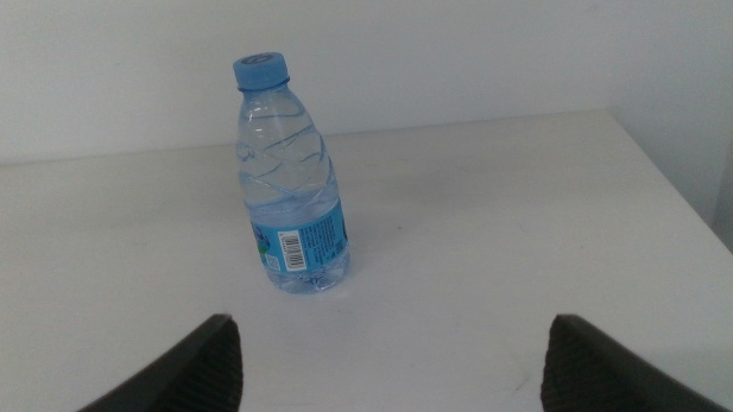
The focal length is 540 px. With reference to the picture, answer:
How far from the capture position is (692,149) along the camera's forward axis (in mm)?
644

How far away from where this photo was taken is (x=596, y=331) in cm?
10.5

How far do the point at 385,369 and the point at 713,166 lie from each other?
546 millimetres

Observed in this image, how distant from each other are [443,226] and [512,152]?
15.3cm

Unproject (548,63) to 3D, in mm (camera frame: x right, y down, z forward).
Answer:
(201, -158, 597)

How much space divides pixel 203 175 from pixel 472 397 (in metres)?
0.41

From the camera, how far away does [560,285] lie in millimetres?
368

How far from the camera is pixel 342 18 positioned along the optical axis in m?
0.58

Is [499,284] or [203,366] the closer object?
[203,366]

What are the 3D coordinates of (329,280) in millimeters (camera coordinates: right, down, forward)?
(-27, 54, 389)

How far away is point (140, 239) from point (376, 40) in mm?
318

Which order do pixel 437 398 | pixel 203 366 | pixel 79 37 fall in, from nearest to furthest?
pixel 203 366 → pixel 437 398 → pixel 79 37

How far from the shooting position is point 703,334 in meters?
0.32

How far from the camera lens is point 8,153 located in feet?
2.27

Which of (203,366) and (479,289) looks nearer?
(203,366)

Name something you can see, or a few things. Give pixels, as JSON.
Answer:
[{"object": "water bottle", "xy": [288, 182]}]

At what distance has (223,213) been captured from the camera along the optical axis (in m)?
0.52

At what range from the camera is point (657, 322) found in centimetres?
32.9
